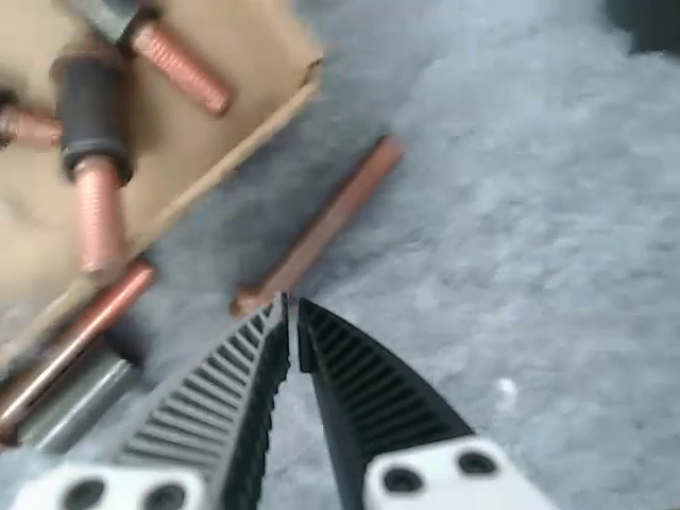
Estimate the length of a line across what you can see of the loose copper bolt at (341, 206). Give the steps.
True size ≈ 7.3 cm
Endpoints: (239, 316), (399, 146)
Size in the image = √((399 - 239)² + (316 - 146)²) = 233 px
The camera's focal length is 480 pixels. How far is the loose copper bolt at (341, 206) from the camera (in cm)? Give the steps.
Depth = focal length · true size / size in the image = 480 · 7.3 / 233 = 15.0 cm
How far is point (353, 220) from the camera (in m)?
0.153
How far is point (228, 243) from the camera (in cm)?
15.1
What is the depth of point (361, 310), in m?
0.156
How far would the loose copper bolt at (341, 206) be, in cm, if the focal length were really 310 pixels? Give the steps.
Depth = focal length · true size / size in the image = 310 · 7.3 / 233 = 9.7 cm
